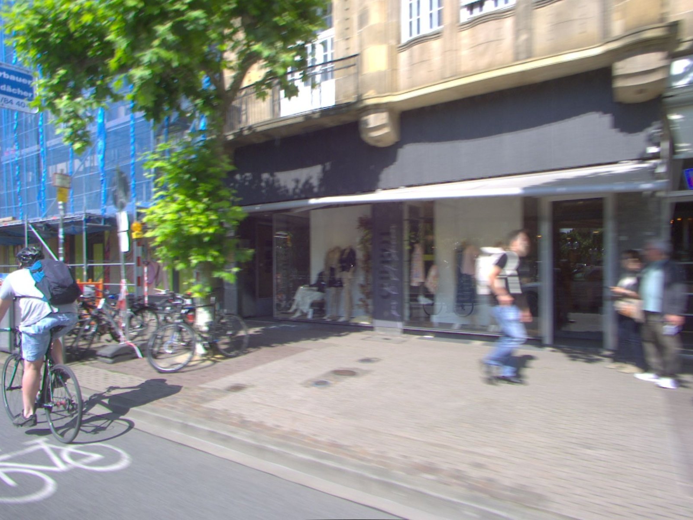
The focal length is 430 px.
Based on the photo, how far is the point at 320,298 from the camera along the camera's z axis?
32.9ft

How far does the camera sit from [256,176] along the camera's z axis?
1036 centimetres

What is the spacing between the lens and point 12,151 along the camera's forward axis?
1339 cm

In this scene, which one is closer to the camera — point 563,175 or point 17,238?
point 563,175

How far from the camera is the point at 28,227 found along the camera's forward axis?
39.0 feet

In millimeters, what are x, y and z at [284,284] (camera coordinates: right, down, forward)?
(-1827, 703, 12650)

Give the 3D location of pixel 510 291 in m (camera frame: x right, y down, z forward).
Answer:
(1.89, 0.35, 4.85)

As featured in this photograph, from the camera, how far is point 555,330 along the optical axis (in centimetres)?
757

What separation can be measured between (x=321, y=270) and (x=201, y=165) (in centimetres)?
452

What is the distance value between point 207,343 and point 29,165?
1041cm

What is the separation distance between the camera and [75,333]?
391 cm

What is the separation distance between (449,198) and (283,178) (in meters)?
5.07

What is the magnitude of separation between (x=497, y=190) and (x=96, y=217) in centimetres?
967

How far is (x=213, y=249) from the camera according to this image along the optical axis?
6629mm

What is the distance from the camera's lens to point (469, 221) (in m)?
8.38

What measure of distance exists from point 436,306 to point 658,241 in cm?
444

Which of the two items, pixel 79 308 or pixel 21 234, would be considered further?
pixel 21 234

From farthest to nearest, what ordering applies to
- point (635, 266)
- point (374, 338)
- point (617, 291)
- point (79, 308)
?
point (374, 338) → point (617, 291) → point (635, 266) → point (79, 308)

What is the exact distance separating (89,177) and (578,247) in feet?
48.5

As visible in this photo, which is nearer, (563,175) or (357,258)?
(563,175)

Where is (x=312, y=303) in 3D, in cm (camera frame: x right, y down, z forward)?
(-78, 99, 989)

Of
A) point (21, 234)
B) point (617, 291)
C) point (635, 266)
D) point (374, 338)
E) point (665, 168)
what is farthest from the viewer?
point (21, 234)

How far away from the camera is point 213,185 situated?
264 inches
